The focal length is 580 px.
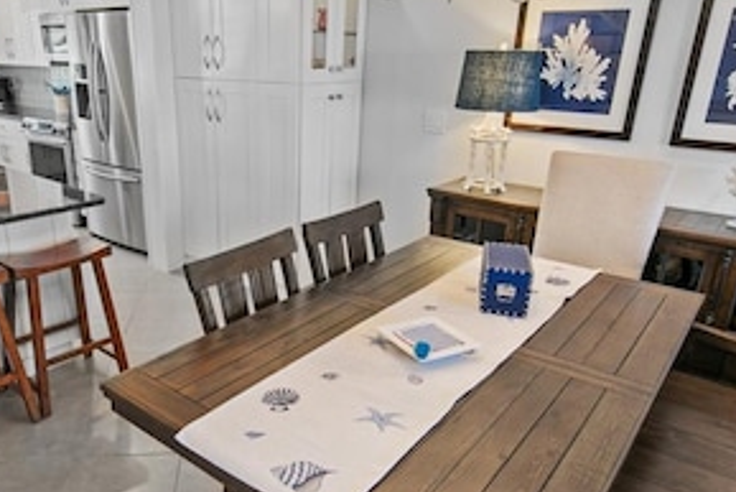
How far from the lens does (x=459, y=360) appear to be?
152cm

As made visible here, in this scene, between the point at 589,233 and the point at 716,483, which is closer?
the point at 716,483

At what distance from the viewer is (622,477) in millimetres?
1540

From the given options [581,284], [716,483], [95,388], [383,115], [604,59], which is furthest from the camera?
[383,115]

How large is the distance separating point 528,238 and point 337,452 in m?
2.07

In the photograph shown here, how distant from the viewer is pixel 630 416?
4.41 feet

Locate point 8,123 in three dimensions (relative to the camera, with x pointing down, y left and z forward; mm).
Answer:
(-1133, 3402, 5005)

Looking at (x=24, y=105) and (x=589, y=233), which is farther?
(x=24, y=105)

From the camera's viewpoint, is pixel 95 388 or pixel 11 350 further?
pixel 95 388

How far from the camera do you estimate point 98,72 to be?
3.95 meters

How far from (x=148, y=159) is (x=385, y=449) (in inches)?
131

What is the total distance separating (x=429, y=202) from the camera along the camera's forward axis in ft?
11.7

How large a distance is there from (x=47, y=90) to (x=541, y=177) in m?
4.88

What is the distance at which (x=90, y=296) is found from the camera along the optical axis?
3.40 m

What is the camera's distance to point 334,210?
3762mm

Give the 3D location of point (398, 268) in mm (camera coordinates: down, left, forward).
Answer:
(92, -81, 2143)

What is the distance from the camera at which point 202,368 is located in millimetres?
1393

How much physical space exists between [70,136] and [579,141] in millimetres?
3706

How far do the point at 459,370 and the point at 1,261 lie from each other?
1948 mm

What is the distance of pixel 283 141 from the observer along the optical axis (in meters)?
3.43

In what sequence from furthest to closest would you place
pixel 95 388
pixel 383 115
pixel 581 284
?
pixel 383 115 → pixel 95 388 → pixel 581 284

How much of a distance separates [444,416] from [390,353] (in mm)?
284

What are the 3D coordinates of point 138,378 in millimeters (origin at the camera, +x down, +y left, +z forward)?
(328, 575, 1331)
